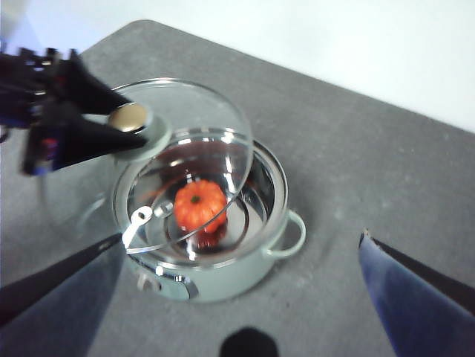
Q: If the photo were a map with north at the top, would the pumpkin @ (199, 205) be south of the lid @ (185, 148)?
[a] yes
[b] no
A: [a]
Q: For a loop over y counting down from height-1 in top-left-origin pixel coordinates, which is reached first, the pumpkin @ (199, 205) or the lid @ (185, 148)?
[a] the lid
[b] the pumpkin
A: [b]
